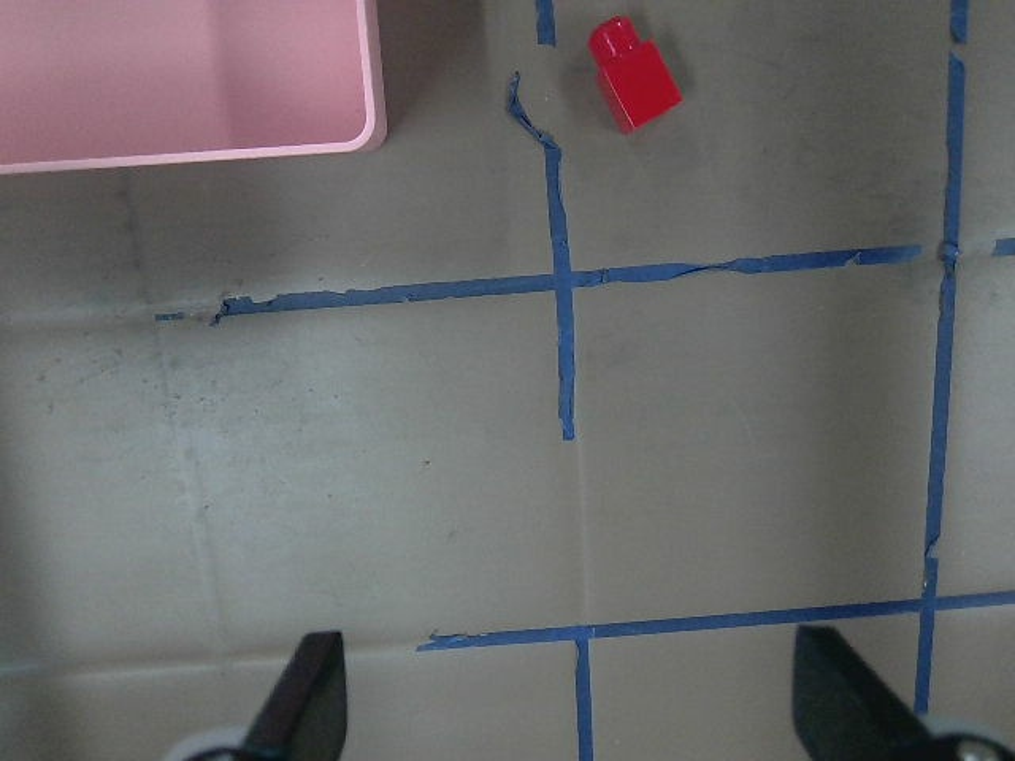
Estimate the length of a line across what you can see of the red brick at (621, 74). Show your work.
True size ~ 3.4 cm
Endpoints: (600, 85), (660, 55)
Size in the image = sqrt((660 - 600)**2 + (85 - 55)**2) = 67 px
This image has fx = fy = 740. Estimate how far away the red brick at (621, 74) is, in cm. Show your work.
Distance from the camera = focal length * true size / size in the image = 740 * 3.4 / 67 = 37.6 cm
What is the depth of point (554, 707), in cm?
51.6
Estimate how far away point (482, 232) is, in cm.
44.0
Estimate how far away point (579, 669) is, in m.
0.510
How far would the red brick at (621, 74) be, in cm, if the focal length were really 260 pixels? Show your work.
Distance from the camera = focal length * true size / size in the image = 260 * 3.4 / 67 = 13.2 cm
